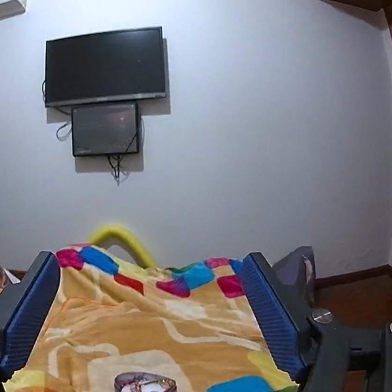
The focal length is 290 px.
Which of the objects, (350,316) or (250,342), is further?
(350,316)

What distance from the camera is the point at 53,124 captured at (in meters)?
1.564

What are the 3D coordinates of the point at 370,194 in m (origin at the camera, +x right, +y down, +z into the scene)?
(1.259, 0.001, 1.807)

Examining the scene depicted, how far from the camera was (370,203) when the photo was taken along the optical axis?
1.817 metres

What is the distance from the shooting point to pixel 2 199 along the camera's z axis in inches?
62.81

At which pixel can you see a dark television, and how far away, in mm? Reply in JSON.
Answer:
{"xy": [105, 65], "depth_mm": 1471}

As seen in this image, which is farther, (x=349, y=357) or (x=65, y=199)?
(x=65, y=199)

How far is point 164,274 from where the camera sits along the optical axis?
1.065 meters

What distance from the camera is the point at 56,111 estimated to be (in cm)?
155.4

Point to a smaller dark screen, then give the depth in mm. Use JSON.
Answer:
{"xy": [105, 131], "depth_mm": 1525}

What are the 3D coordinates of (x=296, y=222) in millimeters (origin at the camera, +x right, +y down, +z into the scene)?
(649, 169, 1779)

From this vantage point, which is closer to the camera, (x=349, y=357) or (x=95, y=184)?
(x=349, y=357)

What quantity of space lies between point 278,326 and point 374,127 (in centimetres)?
211.8

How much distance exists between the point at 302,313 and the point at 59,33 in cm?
195.3

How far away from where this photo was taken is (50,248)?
167.2 centimetres

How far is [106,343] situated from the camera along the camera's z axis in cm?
51.4

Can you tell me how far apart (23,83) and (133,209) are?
3.542 feet

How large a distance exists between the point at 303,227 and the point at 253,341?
126.5cm

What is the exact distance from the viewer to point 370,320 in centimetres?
140.5
